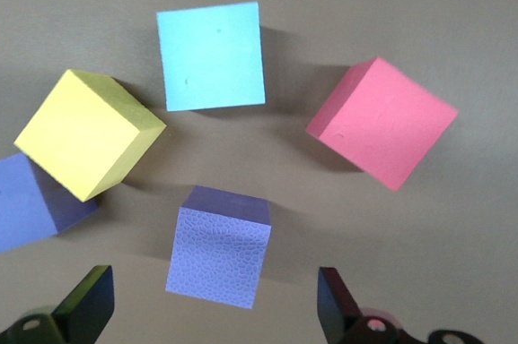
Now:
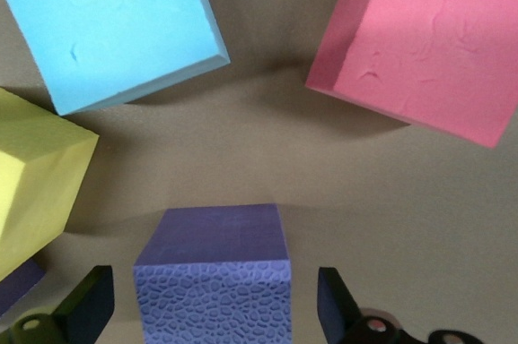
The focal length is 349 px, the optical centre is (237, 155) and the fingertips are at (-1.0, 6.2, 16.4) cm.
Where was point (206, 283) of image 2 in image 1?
[219, 228]
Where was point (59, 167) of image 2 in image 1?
[145, 139]
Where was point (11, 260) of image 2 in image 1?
[101, 187]
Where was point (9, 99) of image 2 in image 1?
[119, 88]
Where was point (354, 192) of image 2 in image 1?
[318, 205]
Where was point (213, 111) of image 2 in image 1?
[243, 130]
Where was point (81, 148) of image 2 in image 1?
[157, 131]
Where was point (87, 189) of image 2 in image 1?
[145, 158]
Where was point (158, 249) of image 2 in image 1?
[194, 202]
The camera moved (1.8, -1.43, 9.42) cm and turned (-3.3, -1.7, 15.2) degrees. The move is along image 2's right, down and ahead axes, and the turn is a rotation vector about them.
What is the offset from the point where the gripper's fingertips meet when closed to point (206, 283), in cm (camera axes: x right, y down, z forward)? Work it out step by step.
In image 1: (219, 228)
Lens distortion: small
With the camera's turn undone = (219, 228) rotated by (3.3, 1.7, -15.2) degrees = (246, 208)
Shift in y = 208 - 283 = -75 px
Pixels from centre = 208 - 155 = 53 px
Depth = (focal length · move down - pixels from centre · move ahead) / shift = (349 · (-1.43) - 53 · 9.42) / (-75) = (-499.07 - 499.26) / (-75) = -998.33 / (-75) = 13.3 cm
Right of the camera = (x - centre x) · depth / focal length = (206 - 237) · 13.3 / 349 = -1.2 cm
Down from the camera = (y - centre y) · depth / focal length = (283 - 155) · 13.3 / 349 = 4.9 cm
Offset = (right, down, depth) - fingertips = (-1.2, 4.9, 13.3) - (-1.0, 6.2, 16.4) = (-0.2, -1.3, -3.1) cm
Between the fingers? maybe
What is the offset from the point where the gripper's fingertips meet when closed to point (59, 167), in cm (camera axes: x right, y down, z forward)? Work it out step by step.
In image 1: (145, 139)
Lens distortion: small
With the camera's turn undone = (145, 139) rotated by (3.3, 1.7, -15.2) degrees = (152, 142)
Shift in x = 152 - 59 = 93 px
Pixels from centre = 152 - 237 = -85 px
Depth = (focal length · move right - pixels from centre · move ahead) / shift = (349 · 1.8 - (-85) · 9.42) / 93 = (628.2 - (-800.7)) / 93 = 1428.9 / 93 = 15.4 cm
Right of the camera = (x - centre x) · depth / focal length = (59 - 237) · 15.4 / 349 = -7.9 cm
Down from the camera = (y - centre y) · depth / focal length = (167 - 155) · 15.4 / 349 = 0.5 cm
Offset = (right, down, depth) - fingertips = (-7.9, 0.5, 15.4) - (-1.0, 6.2, 16.4) = (-6.9, -5.7, -1.0) cm
Between the fingers? no
